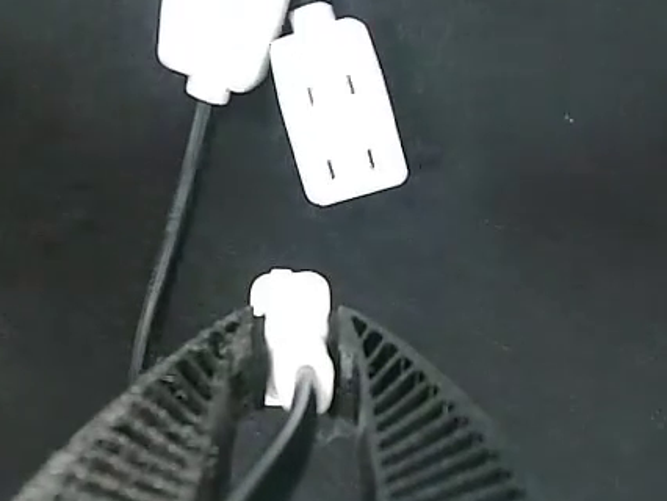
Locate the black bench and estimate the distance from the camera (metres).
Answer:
(627, 182), 0.225 metres

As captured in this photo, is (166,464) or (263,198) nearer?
(166,464)

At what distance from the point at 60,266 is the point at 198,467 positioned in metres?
0.161

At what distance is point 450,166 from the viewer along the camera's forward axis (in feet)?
0.737

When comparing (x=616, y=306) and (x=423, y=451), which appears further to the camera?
(x=616, y=306)

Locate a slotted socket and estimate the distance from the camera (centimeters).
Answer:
(342,129), 20.8 centimeters

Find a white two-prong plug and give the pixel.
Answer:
(293, 323)

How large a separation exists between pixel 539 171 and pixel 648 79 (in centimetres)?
4.3

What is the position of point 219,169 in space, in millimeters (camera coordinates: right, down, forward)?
(-36, -26, 226)

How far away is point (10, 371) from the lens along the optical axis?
0.800 feet

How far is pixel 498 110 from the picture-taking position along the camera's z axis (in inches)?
8.67

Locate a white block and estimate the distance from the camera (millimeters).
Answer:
[227,0], 198 millimeters

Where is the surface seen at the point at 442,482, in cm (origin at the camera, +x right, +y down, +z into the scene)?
(1.4, 2.9, 9.1)

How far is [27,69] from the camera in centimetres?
22.0

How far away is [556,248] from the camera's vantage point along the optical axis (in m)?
0.231

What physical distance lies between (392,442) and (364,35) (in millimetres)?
138

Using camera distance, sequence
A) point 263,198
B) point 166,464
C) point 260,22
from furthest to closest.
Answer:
1. point 263,198
2. point 260,22
3. point 166,464

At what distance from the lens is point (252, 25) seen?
7.89 inches

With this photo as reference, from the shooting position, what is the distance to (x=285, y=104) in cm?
20.7

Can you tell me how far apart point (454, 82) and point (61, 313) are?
5.86 inches

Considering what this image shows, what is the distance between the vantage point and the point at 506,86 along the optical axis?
0.218 metres
